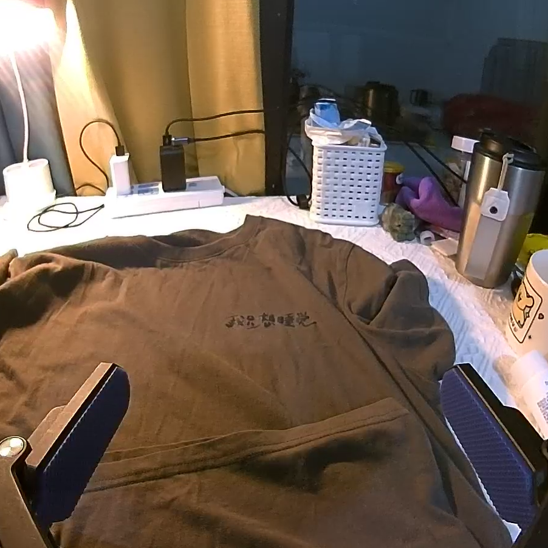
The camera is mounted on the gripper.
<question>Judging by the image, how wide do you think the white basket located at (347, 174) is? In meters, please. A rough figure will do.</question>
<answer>Just about 0.10 m.</answer>
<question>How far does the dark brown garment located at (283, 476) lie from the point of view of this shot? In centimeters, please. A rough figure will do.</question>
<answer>Approximately 21 cm.</answer>
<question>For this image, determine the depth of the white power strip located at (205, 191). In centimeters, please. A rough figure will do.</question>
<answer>Roughly 57 cm.</answer>
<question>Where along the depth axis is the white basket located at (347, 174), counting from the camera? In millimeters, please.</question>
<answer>Somewhere near 494 mm.</answer>
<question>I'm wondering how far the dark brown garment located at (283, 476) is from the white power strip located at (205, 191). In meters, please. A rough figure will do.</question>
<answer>Just about 0.45 m.</answer>
